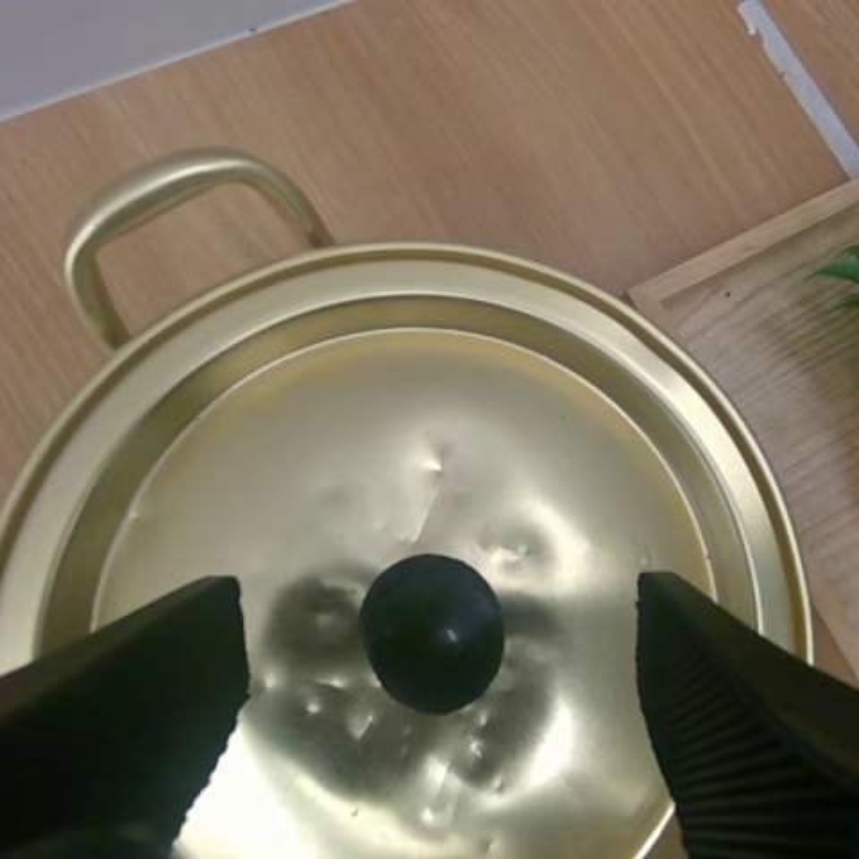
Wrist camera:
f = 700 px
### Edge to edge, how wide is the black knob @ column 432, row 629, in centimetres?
2.5 cm

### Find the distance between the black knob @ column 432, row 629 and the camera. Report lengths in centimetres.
11.8 cm

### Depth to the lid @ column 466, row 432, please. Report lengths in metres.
0.156 m

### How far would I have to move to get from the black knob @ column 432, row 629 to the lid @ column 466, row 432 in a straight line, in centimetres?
5.1 cm

